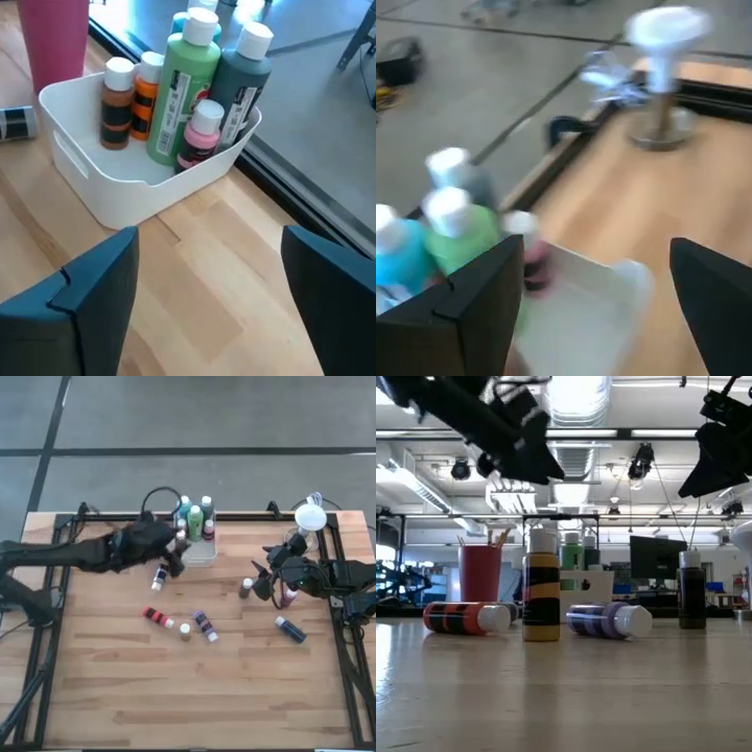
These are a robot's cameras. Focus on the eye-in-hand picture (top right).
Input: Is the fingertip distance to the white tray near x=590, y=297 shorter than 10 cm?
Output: no
